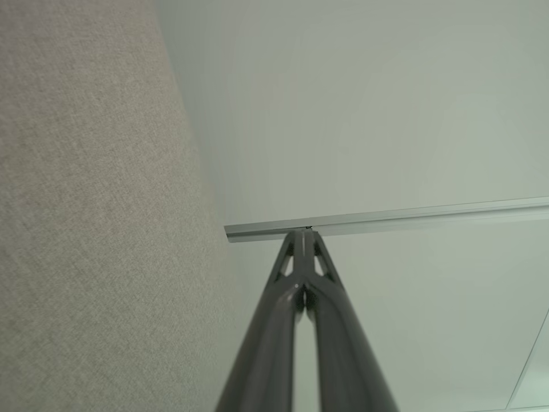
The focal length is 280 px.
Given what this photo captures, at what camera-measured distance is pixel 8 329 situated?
14.2cm

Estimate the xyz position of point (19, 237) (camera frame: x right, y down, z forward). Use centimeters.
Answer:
(-12.8, 1.6, 15.2)

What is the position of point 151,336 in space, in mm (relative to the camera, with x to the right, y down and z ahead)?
(-99, 105, 241)

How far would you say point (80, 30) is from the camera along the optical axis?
20.0cm

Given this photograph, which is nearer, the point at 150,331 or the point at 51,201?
the point at 51,201

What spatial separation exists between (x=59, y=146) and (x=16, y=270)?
74 mm

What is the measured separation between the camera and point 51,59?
17.7 centimetres

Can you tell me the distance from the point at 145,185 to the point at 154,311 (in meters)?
0.107

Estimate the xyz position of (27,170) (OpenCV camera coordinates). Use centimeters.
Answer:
(-13.1, -1.9, 15.9)

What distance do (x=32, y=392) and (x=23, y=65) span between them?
6.75 inches

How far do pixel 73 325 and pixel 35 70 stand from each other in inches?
5.83

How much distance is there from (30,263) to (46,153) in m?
0.062

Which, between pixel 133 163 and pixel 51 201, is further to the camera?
pixel 133 163

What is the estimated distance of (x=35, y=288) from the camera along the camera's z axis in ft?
0.515

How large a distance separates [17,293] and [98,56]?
0.167 meters

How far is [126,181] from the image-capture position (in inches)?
9.20

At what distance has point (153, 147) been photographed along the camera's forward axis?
0.900ft

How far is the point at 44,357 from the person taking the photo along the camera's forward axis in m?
0.157

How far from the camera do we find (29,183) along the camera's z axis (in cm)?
15.9

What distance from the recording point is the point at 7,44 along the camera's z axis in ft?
0.499

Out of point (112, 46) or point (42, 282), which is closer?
point (42, 282)
